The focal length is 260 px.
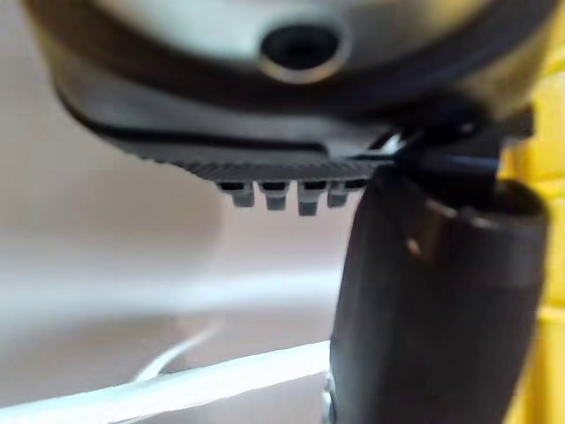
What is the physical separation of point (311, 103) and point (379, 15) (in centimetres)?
1.6

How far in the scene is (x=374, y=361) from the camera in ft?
0.20

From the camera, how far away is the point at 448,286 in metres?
0.05

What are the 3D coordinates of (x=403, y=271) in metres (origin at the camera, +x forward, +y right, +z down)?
(0.051, 0.021, 0.009)

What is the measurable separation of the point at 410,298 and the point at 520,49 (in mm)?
45

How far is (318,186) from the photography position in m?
0.10

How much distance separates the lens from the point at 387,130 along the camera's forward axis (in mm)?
51

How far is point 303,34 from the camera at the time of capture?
4.1 cm

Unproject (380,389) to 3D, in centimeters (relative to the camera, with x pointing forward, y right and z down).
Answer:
(6.1, 2.0, 3.8)

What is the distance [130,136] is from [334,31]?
0.141 feet

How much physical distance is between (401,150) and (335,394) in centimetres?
7.3

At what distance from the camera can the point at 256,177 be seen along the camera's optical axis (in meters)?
0.08

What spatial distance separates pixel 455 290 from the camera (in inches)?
1.78

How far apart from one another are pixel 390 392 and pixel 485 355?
23 mm

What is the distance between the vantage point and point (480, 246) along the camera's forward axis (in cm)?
4.2

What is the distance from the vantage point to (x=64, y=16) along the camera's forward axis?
3.7cm

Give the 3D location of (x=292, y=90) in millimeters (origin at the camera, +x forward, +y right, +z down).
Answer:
(46, 0, -24)
